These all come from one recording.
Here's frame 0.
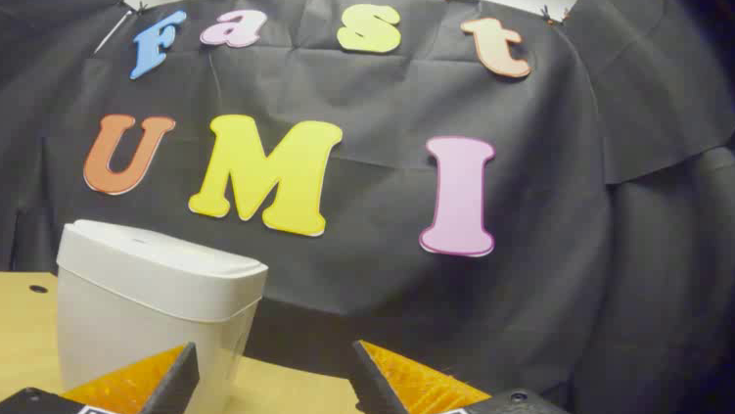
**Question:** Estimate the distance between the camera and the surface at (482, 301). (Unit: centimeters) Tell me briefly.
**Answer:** The surface at (482, 301) sits 63.0 centimetres from the camera.

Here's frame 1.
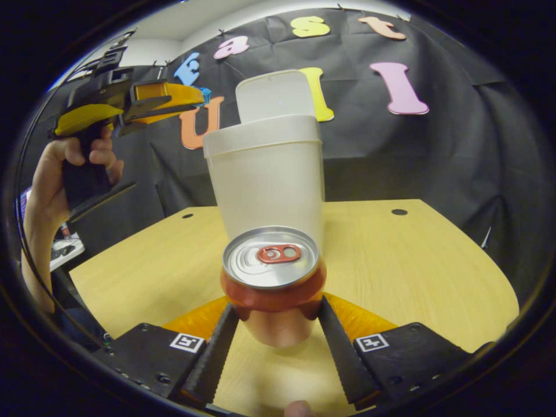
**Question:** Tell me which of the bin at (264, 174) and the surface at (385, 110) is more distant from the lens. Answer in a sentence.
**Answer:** Between the bin at (264, 174) and the surface at (385, 110), the object deeper in the scene is the surface at (385, 110).

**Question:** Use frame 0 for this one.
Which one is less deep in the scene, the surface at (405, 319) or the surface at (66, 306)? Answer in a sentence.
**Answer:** In the depth comparison of the surface at (405, 319) and the surface at (66, 306), the closer one is the surface at (66, 306).

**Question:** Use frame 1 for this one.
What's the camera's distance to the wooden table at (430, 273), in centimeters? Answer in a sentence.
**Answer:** Seen from the camera, the wooden table at (430, 273) lies at a depth of 21.4 centimetres.

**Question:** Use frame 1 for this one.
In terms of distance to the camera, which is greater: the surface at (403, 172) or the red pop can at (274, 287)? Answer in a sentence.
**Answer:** Of the surface at (403, 172) and the red pop can at (274, 287), the more remote from the camera is the surface at (403, 172).

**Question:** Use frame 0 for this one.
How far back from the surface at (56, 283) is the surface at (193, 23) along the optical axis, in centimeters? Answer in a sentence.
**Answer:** The depth of the surface at (193, 23) exceeds that of the surface at (56, 283) by 30.9 centimetres.

